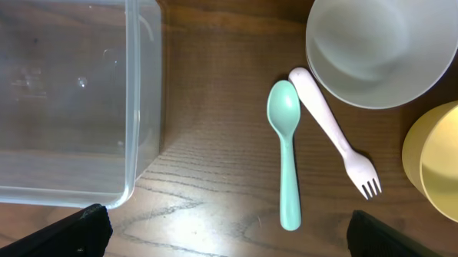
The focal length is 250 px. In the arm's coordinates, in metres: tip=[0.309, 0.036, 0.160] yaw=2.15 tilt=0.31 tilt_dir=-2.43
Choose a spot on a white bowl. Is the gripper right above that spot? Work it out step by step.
White bowl: at (381, 46)
Where the gripper would land: (233, 150)
Error right in the image ≈ 0.144 m
Error up in the image ≈ 0.107 m
Image right, in the arm's axes = (cos(yaw), sin(yaw)) = (cos(2.15), sin(2.15)) = (-0.547, 0.837)
Image up, in the arm's axes = (-sin(yaw), cos(yaw)) = (-0.837, -0.547)
Move = error right × image right + error up × image up = 0.144 × (-0.547, 0.837) + 0.107 × (-0.837, -0.547) = (-0.168, 0.062) m
New position = tip + move = (0.309, 0.036) + (-0.168, 0.062) = (0.141, 0.098) m
Distance to move = √((-0.168)² + 0.062²) = 0.179 m
Lined up (within 0.02 m)? 0.179 ≥ 0.02, so no
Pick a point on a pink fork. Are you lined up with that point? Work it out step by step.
Pink fork: at (335, 130)
Where the gripper would land: (233, 150)
Error right in the image ≈ 0.105 m
Error up in the image ≈ 0.023 m
Image right, in the arm's axes = (cos(yaw), sin(yaw)) = (cos(2.15), sin(2.15)) = (-0.547, 0.837)
Image up, in the arm's axes = (-sin(yaw), cos(yaw)) = (-0.837, -0.547)
Move = error right × image right + error up × image up = 0.105 × (-0.547, 0.837) + 0.023 × (-0.837, -0.547) = (-0.077, 0.075) m
New position = tip + move = (0.309, 0.036) + (-0.077, 0.075) = (0.232, 0.111) m
Distance to move = √((-0.077)² + 0.075²) = 0.107 m
Lined up (within 0.02 m)? 0.107 ≥ 0.02, so no
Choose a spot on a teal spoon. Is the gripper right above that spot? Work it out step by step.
Teal spoon: at (287, 154)
Where the gripper would land: (233, 150)
Error right in the image ≈ 0.057 m
Error up in the image ≈ -0.003 m
Image right, in the arm's axes = (cos(yaw), sin(yaw)) = (cos(2.15), sin(2.15)) = (-0.547, 0.837)
Image up, in the arm's axes = (-sin(yaw), cos(yaw)) = (-0.837, -0.547)
Move = error right × image right + error up × image up = 0.057 × (-0.547, 0.837) + (-0.003) × (-0.837, -0.547) = (-0.029, 0.049) m
New position = tip + move = (0.309, 0.036) + (-0.029, 0.049) = (0.280, 0.085) m
Distance to move = √((-0.029)² + 0.049²) = 0.057 m
Lined up (within 0.02 m)? 0.057 ≥ 0.02, so no
